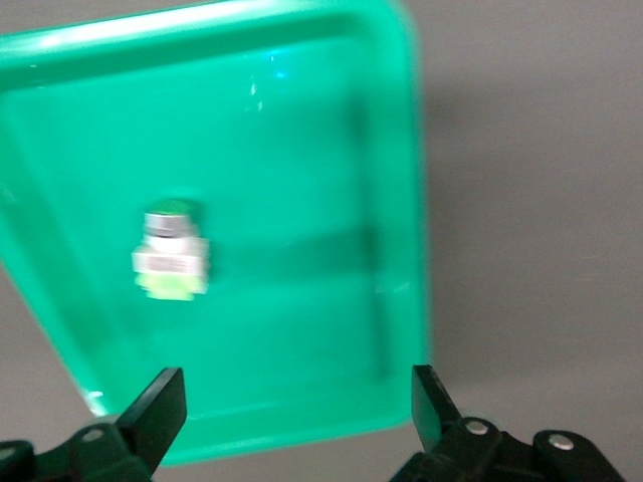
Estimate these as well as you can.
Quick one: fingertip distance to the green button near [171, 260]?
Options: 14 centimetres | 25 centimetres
14 centimetres

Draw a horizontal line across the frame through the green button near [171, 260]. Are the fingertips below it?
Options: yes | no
yes

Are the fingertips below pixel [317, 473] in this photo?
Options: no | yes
no

